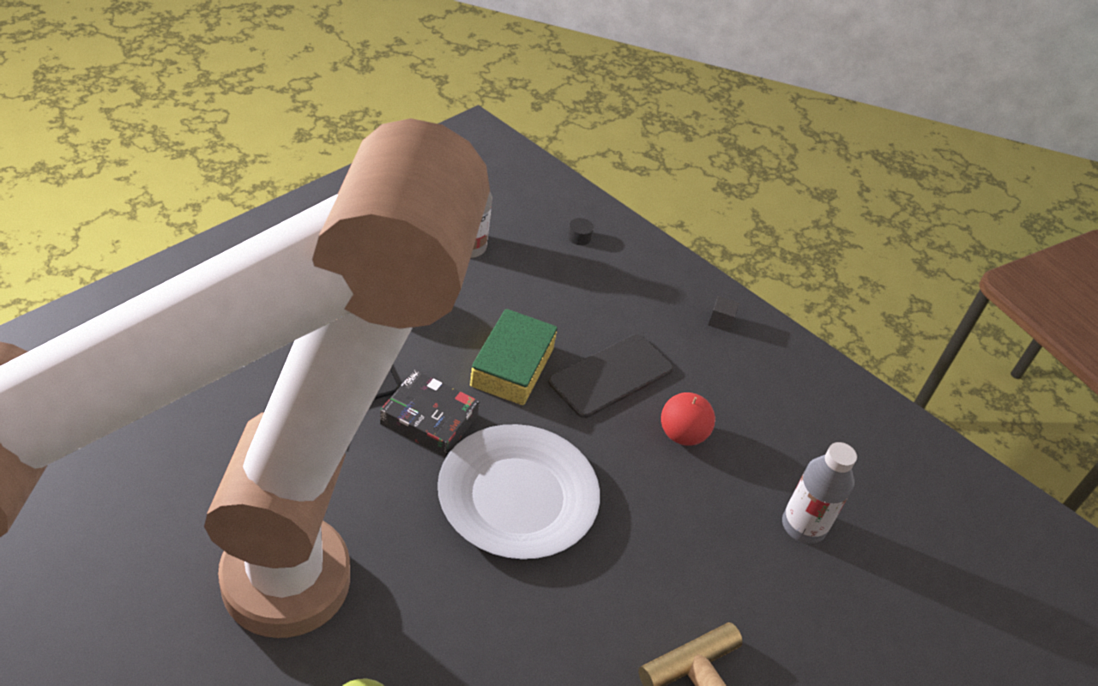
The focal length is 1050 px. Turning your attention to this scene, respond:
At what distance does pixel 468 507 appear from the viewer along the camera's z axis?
115.6 cm

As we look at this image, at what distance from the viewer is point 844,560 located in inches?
46.48

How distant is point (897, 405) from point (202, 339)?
3.138 feet

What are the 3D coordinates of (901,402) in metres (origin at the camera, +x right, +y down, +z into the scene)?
(0.457, 0.077, 1.362)

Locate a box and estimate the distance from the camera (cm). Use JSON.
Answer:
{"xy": [429, 412], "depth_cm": 121.4}

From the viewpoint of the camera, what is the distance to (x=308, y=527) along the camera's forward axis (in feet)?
2.982

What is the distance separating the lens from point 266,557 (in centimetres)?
94.3

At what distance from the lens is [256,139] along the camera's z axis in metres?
2.861

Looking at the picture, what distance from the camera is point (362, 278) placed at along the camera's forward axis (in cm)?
68.0

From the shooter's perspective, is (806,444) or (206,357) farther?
(806,444)

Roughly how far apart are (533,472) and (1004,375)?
1806mm

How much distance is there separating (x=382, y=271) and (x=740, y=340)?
81.5 cm

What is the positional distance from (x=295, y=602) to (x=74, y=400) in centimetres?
39.8

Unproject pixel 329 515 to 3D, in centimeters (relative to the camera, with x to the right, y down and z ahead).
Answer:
(-23.6, 18.6, 113.4)

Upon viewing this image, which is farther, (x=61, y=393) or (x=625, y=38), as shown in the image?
(x=625, y=38)

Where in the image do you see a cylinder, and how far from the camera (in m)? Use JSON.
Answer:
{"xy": [580, 231], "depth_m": 1.481}

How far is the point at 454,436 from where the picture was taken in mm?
1202

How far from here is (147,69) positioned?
3018mm

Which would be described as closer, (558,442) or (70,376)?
(70,376)
